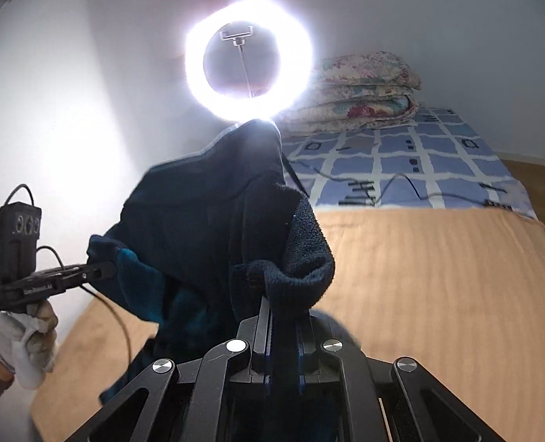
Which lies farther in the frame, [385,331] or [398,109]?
[398,109]

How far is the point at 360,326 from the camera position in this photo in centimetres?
25.6

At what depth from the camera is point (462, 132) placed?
2.164 ft

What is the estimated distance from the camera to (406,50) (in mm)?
898

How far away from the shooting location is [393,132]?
77.6cm

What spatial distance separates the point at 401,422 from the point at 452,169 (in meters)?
0.634

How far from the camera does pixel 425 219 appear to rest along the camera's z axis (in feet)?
1.164

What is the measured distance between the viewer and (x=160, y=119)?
0.669m

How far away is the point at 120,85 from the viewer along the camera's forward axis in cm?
51.8

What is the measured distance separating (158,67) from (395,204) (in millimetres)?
821

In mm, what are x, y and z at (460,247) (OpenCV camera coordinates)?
(288, 35, 284)

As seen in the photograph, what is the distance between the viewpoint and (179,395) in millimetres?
60

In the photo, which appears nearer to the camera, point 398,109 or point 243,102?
point 243,102

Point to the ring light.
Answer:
(249,57)

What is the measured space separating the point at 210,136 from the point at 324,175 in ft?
1.645

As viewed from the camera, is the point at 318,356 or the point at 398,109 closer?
the point at 318,356

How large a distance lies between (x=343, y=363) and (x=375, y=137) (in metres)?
0.864

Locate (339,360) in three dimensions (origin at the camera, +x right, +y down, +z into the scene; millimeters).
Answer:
(23, 47, 70)
